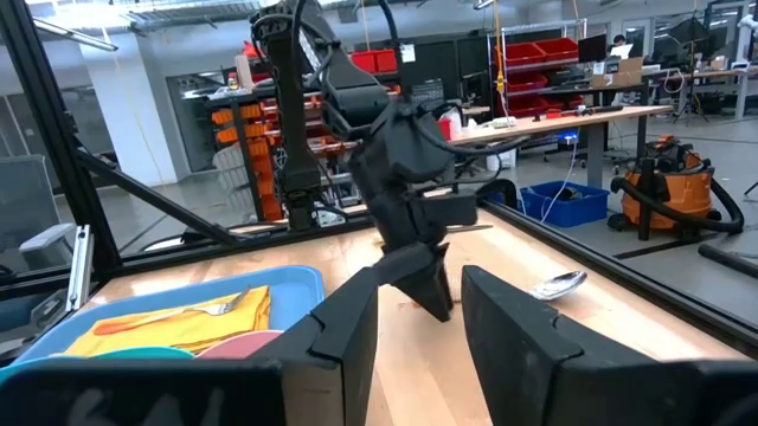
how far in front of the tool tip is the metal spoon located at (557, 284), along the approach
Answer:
0.281m.
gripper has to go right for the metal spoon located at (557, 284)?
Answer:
Yep.
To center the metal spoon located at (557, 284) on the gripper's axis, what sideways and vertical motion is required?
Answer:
Right: 0.188m, down: 0.169m.
